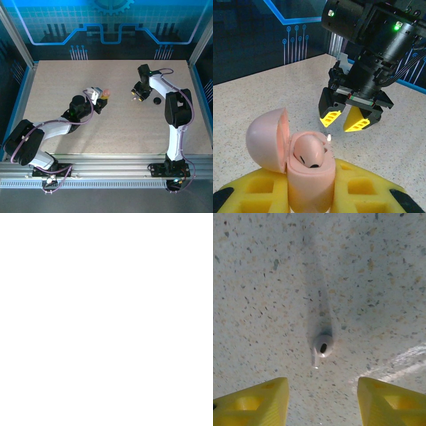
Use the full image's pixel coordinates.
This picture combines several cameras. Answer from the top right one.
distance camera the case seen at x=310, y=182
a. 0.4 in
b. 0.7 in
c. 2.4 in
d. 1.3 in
c. 2.4 in
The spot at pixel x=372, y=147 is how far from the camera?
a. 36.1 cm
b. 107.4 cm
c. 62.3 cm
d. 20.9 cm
a. 36.1 cm
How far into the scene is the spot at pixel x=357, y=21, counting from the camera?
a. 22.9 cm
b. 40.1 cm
a. 22.9 cm
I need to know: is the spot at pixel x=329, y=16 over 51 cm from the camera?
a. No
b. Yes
a. No
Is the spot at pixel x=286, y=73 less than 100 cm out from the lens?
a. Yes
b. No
a. Yes
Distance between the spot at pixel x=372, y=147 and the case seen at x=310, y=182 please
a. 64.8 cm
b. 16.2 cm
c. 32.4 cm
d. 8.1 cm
c. 32.4 cm
